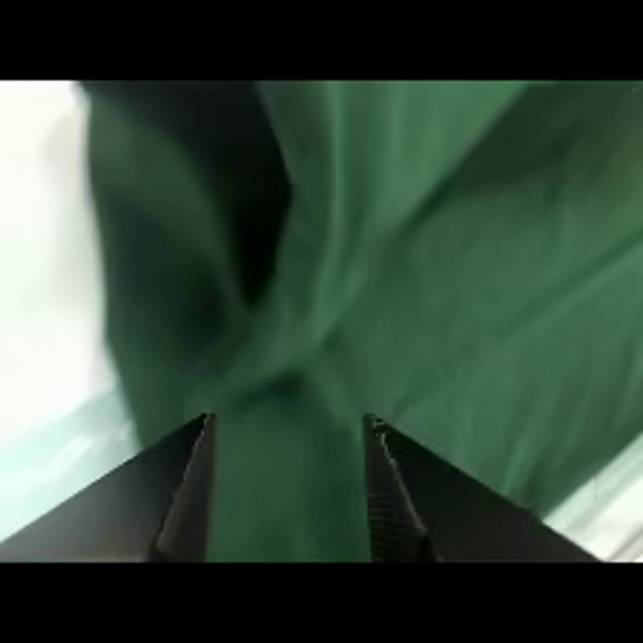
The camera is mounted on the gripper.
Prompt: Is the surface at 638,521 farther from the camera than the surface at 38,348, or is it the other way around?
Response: surface at 638,521

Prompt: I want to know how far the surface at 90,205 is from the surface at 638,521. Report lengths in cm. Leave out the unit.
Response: 50.0

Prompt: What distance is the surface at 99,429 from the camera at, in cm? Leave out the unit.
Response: 28.5

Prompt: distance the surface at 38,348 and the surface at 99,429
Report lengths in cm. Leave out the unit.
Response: 4.3

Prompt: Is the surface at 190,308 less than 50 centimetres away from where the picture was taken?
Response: yes

